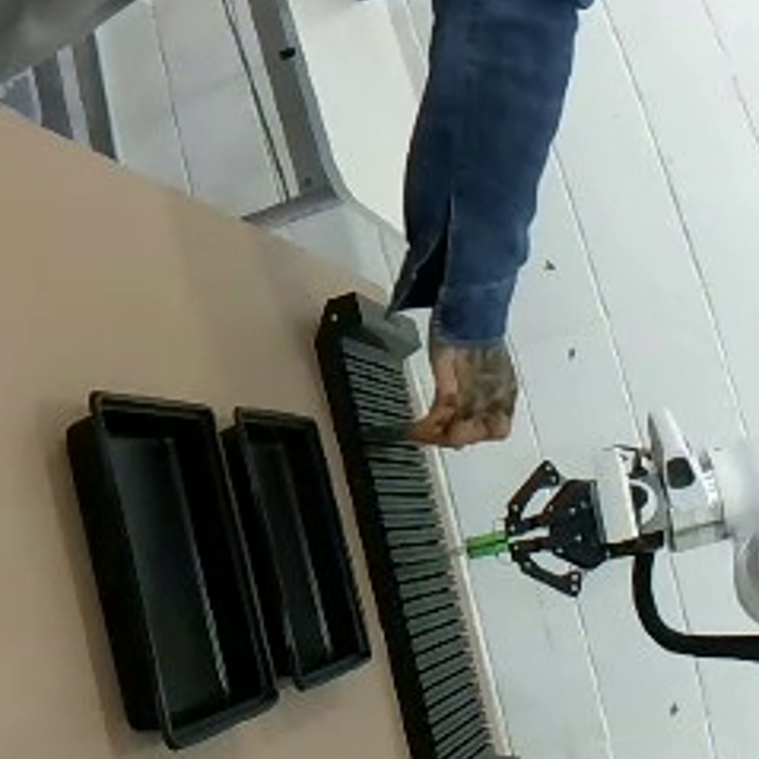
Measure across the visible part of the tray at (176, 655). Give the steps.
Actual size ≈ 18.7 cm
Edge pixels: (133, 399), (208, 734)
Size in the image = √((208 − 133)² + (734 − 399)²) = 343 px
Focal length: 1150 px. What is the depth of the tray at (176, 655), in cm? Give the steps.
Distance = focal length × actual size / size in the image = 1150 × 18.7 / 343 = 62.7 cm
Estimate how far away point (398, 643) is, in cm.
94.9
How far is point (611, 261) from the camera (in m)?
2.037
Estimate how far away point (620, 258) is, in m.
2.030
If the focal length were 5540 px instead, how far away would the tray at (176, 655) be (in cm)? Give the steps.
Distance = focal length × actual size / size in the image = 5540 × 18.7 / 343 = 302.0 cm
